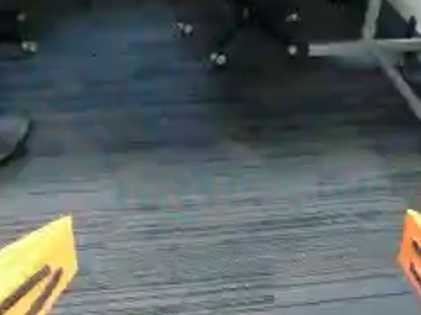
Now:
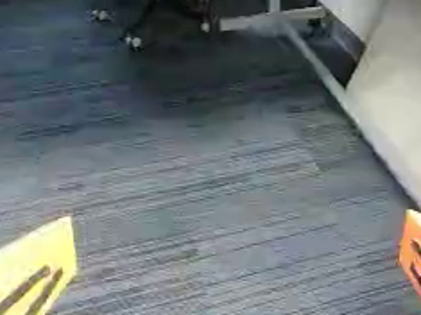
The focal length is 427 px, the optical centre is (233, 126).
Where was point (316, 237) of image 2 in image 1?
[407, 302]
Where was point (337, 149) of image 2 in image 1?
out of view
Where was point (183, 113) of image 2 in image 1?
[265, 141]
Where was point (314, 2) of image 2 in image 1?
[411, 33]
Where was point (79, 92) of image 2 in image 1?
[161, 107]
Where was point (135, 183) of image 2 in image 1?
[211, 212]
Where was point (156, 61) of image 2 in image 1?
[240, 82]
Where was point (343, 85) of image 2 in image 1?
out of view
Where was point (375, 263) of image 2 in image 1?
out of view
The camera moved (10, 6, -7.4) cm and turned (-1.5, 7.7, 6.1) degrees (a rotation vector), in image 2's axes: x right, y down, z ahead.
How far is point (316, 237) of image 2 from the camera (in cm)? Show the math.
In image 1: (407, 302)
Lens distortion: small
Corrected for the turn = (407, 302) rotated by (1.5, -7.7, -6.1) degrees = (358, 266)
Shift in x = 358 - 316 = 42 px
Pixels from centre = 358 - 233 = 125 px
Depth = (focal length * move right - pixels from centre * move ahead) / shift = (427 * 10 - 125 * (-7.4)) / 42 = (4270 - (-925)) / 42 = 5195 / 42 = 123.7 cm
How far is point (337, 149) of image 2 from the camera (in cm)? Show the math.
In image 1: out of view, so can't triangulate
Estimated depth ≈ 148.1 cm
